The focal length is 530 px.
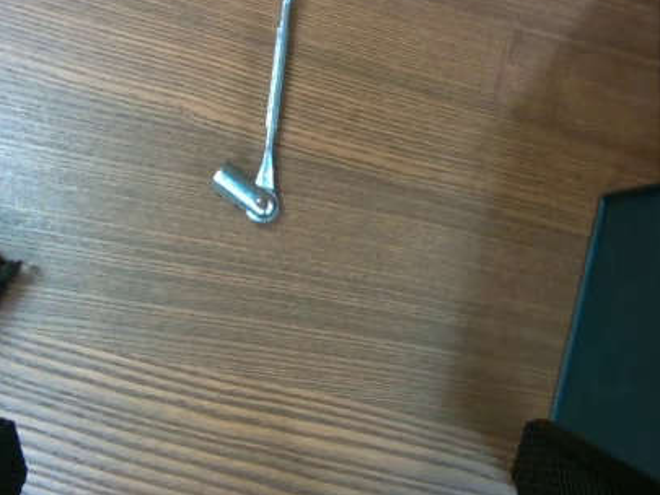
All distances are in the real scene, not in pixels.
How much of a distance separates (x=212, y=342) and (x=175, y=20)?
6.49 inches

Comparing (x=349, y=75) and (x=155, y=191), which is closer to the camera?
(x=155, y=191)

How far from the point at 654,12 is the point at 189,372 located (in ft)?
1.093

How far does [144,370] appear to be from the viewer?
0.255 metres

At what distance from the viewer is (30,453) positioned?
24.1cm

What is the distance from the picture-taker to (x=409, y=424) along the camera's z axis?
287 mm

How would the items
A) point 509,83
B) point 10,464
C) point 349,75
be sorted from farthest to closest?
point 509,83 → point 349,75 → point 10,464

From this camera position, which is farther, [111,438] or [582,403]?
[582,403]

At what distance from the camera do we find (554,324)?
0.309 metres

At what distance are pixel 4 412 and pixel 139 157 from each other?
0.465 ft

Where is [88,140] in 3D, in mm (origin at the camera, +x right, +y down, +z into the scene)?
(-119, -53, 251)

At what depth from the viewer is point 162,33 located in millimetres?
261

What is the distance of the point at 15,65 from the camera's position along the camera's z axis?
0.799ft

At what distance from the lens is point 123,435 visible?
0.252 metres

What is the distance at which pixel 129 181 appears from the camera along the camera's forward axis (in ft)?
0.837

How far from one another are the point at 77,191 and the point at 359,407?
0.597ft

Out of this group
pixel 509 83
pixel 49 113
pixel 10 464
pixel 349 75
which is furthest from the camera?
pixel 509 83

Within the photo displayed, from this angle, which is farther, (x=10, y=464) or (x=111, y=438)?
(x=111, y=438)

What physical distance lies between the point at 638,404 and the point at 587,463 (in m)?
0.208

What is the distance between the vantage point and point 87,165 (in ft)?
0.822

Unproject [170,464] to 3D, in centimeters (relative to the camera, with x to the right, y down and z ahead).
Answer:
(-8.1, 11.0, 25.7)

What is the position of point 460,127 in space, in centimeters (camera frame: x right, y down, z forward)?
(7.0, -6.5, 29.8)

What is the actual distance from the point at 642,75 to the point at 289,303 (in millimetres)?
244
